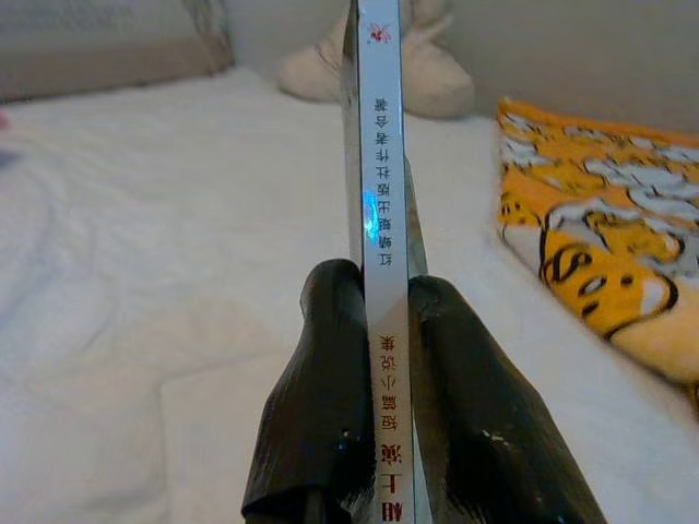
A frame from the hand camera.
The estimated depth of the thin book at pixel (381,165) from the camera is 4 in.
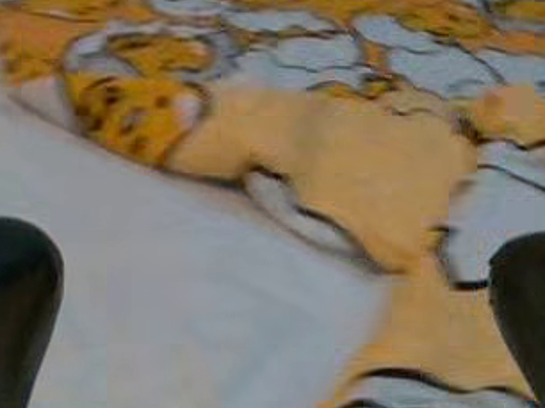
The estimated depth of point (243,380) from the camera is 14 in.
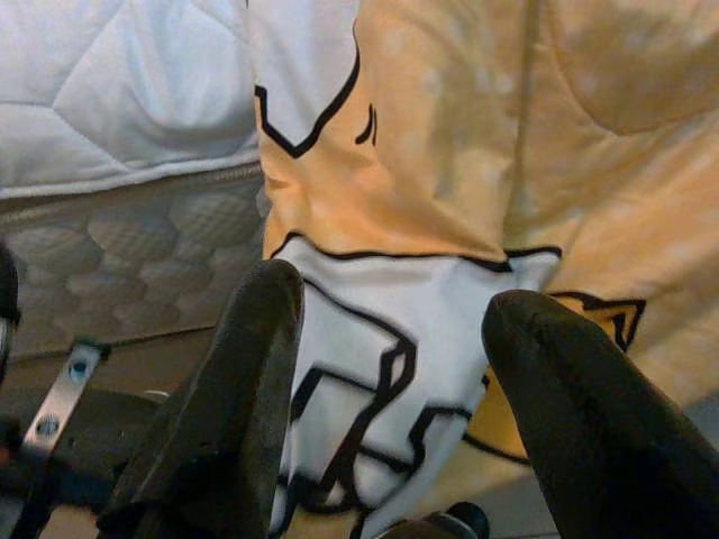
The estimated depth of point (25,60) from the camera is 11 in.
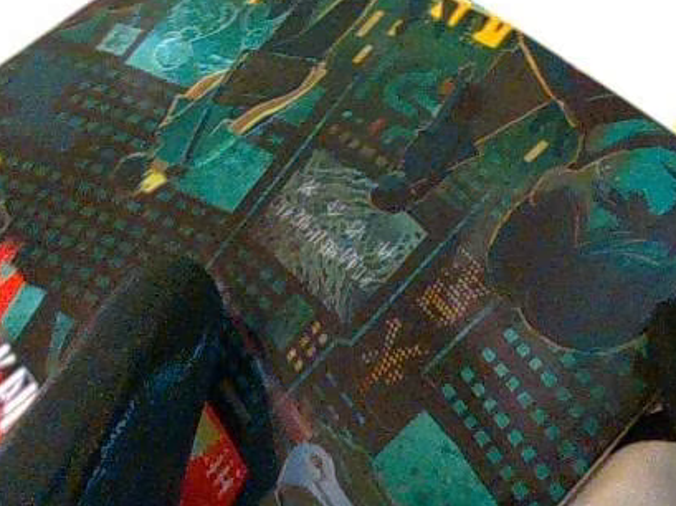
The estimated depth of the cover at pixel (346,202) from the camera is 4 in.
